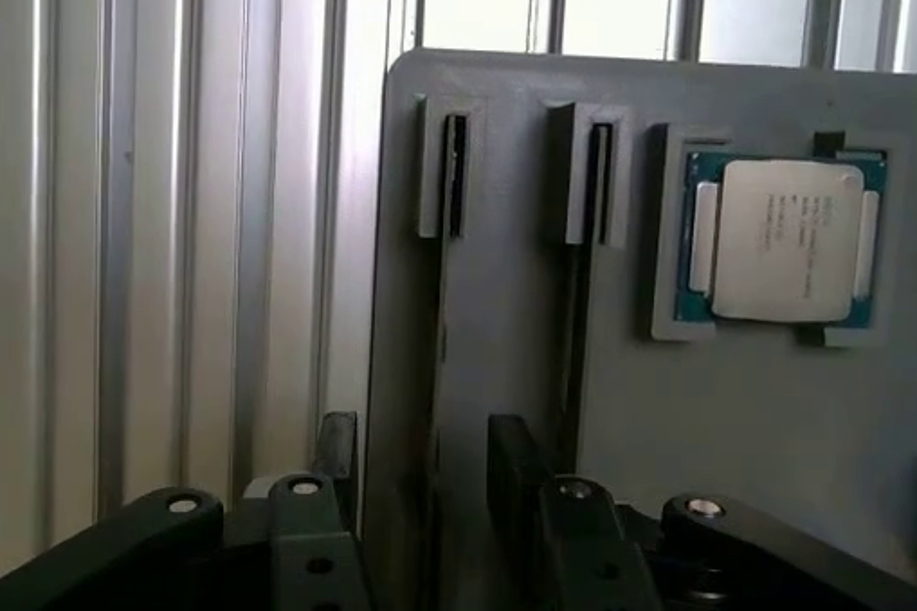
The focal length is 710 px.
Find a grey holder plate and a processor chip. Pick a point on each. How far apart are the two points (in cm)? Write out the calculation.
Grey holder plate: pixel (726, 424), depth ≈ 20.1 cm
Processor chip: pixel (780, 242), depth ≈ 18.3 cm
Offset in the image plane ≈ 5.2 cm
Depth offset = 20.1 - 18.3 = 1.8 cm
Straight-line distance = sqrt(offset in the image plane^2 + depth offset^2) = sqrt(5.2^2 + 1.8^2) = 5.5 cm
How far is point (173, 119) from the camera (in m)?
0.202
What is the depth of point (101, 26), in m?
0.200
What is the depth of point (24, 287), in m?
0.204
